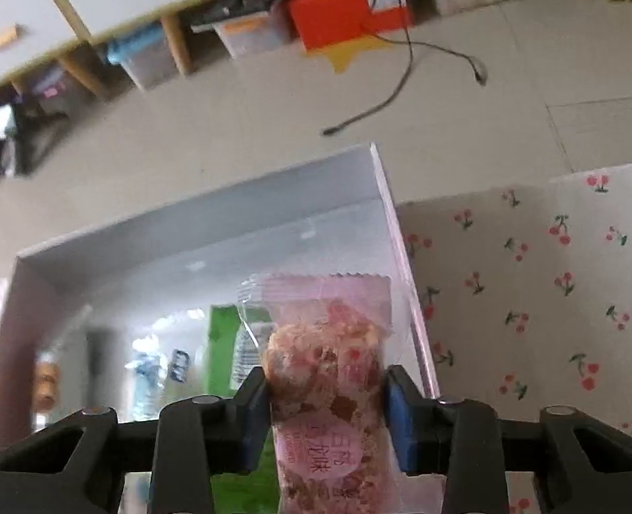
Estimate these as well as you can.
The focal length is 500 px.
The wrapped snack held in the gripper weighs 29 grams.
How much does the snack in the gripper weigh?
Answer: The snack in the gripper weighs 29 grams.
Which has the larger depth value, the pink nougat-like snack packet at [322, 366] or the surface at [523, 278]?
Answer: The surface at [523, 278].
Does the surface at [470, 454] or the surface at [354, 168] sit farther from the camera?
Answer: The surface at [354, 168].
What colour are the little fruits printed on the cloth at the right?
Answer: The little fruits on the cloth are red.
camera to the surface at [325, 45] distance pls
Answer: 930 mm.
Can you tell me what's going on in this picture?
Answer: A black gripper is holding a wrapped snack bar over an open box with a few other packaged items inside, next to a cloth with a cherry print.
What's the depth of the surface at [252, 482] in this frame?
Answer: 183 mm.
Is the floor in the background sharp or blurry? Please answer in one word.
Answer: Blurry
